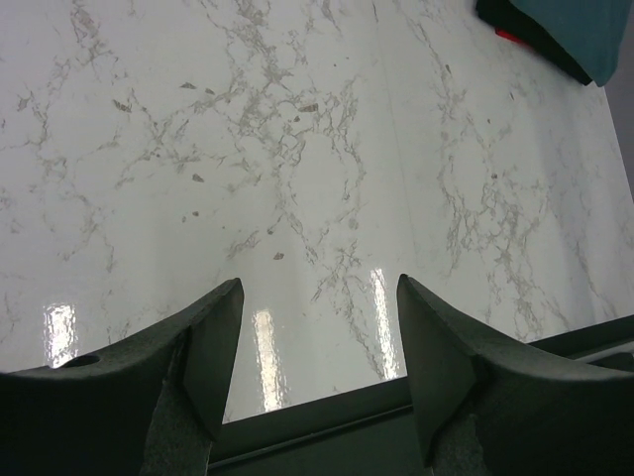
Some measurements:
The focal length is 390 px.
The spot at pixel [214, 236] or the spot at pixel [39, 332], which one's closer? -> the spot at pixel [39, 332]
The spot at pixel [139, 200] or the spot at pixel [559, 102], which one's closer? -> the spot at pixel [139, 200]
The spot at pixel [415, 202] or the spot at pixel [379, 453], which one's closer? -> the spot at pixel [379, 453]
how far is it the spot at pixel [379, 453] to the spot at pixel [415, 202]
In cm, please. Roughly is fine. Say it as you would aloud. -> twenty-seven centimetres
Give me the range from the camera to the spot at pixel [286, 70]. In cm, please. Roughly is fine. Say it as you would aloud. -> forty-two centimetres
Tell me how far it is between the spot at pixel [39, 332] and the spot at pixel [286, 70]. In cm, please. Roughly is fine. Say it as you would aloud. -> thirty-three centimetres
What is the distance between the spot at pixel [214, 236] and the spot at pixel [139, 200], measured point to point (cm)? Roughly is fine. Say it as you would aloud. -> seven centimetres
